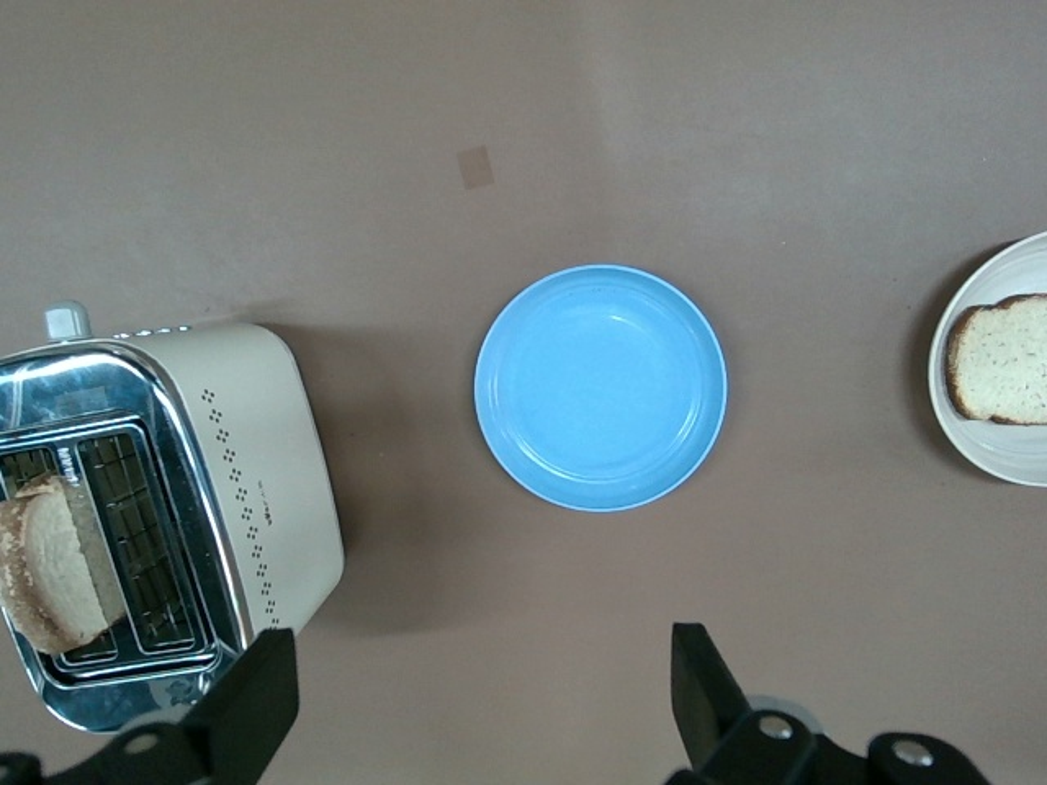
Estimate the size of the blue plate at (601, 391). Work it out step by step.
True size ≈ 19.9 cm
Edge pixels: (475, 388), (727, 388)
Apparent size = 727 − 475 = 252 px
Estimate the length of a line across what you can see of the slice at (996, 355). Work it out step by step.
True size ≈ 9.0 cm
Edge pixels: (996, 305), (996, 421)
Apparent size = 421 − 305 = 116 px
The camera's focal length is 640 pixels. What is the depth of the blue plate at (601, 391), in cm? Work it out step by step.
Depth = focal length × true size / apparent size = 640 × 19.9 / 252 = 50.5 cm
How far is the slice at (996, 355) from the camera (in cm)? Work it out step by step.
Depth = focal length × true size / apparent size = 640 × 9.0 / 116 = 49.7 cm
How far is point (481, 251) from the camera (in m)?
0.511
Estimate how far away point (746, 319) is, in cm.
50.7
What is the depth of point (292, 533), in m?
0.459
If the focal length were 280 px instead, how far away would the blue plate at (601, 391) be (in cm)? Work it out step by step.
Depth = focal length × true size / apparent size = 280 × 19.9 / 252 = 22.1 cm
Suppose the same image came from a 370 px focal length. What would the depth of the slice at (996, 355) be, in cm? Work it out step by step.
Depth = focal length × true size / apparent size = 370 × 9.0 / 116 = 28.7 cm
